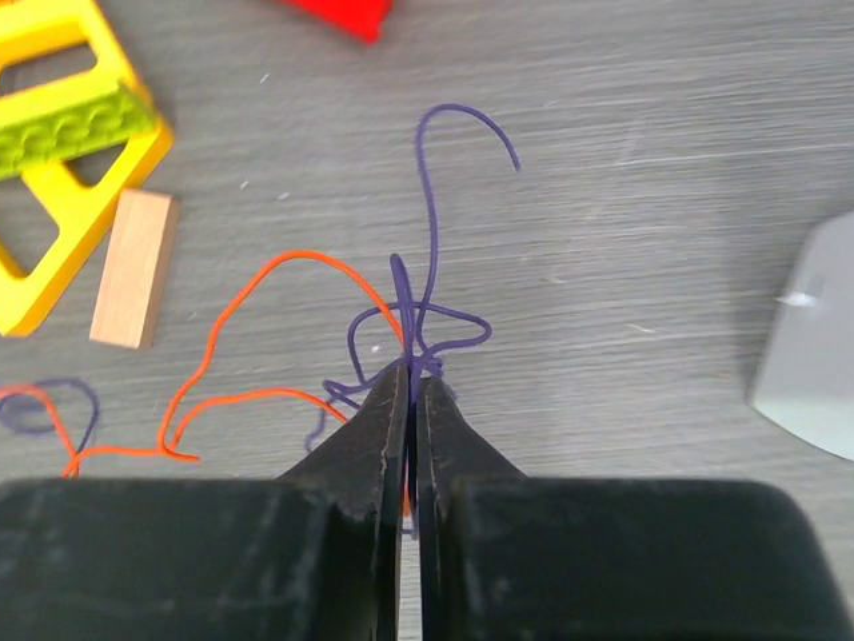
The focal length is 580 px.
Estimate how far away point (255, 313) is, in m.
0.290
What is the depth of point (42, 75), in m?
0.301
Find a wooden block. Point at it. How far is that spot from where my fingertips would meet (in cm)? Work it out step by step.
Where the fingertips would meet: pixel (411, 388), depth ~ 14.9 cm
Wooden block: pixel (143, 234), depth ~ 28.2 cm
Forward = object depth - fingertip depth = 28.2 - 14.9 = 13.3 cm
Right of the fingertips ~ -13.4 cm
Down from the fingertips ~ -6.0 cm
Distance = sqrt(forward**2 + right**2 + down**2) = sqrt(13.3**2 + (-13.4)**2 + (-6.0)**2) = 19.8 cm
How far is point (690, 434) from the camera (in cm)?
28.1
